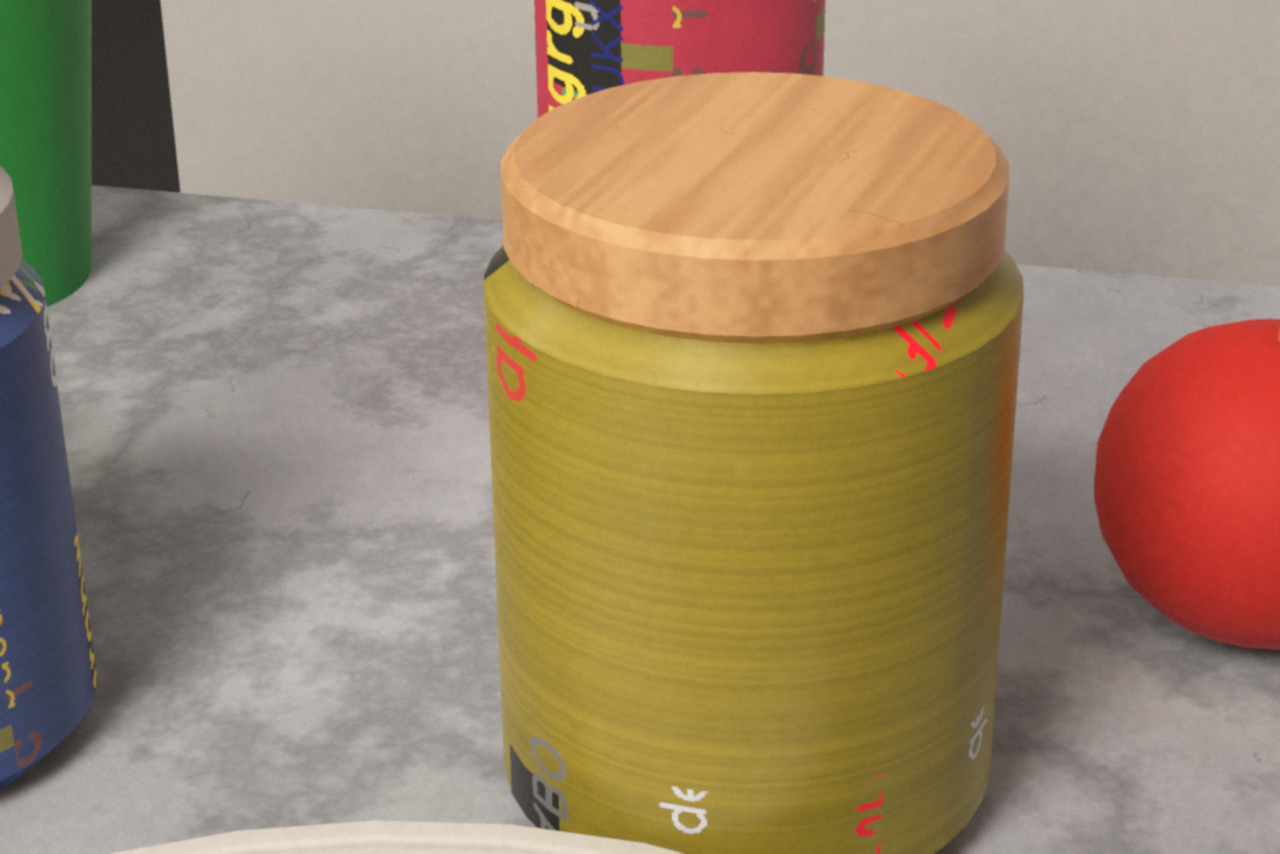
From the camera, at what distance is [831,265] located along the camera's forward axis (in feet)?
1.011

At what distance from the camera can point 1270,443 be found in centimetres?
39.1

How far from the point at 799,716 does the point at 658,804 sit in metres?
0.027

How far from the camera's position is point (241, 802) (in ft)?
1.259

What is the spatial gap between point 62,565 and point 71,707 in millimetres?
26

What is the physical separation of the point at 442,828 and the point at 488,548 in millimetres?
113

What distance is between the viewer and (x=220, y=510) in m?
0.472

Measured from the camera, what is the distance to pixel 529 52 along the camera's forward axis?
0.935 m

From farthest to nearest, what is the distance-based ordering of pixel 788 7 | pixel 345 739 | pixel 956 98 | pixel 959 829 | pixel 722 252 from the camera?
1. pixel 956 98
2. pixel 788 7
3. pixel 345 739
4. pixel 959 829
5. pixel 722 252

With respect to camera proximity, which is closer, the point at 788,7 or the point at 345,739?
the point at 345,739

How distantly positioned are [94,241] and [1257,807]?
1.128 feet

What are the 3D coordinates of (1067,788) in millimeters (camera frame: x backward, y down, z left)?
(-385, 60, -70)

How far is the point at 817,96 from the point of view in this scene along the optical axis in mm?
359

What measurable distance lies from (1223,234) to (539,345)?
0.624 metres

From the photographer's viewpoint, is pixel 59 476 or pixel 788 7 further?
pixel 788 7

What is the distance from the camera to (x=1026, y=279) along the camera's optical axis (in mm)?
573

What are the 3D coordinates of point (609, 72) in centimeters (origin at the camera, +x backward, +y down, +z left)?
(-51.0, -7.7, 0.7)

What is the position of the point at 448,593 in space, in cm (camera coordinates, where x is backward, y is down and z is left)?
(-44.3, 3.1, 3.6)

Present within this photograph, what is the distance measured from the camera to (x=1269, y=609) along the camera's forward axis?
39.8 cm

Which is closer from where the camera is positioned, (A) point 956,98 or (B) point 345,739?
(B) point 345,739

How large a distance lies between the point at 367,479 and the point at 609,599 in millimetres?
159

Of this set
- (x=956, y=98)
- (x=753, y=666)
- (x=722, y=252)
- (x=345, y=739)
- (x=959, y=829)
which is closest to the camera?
(x=722, y=252)

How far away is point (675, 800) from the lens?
34.4cm
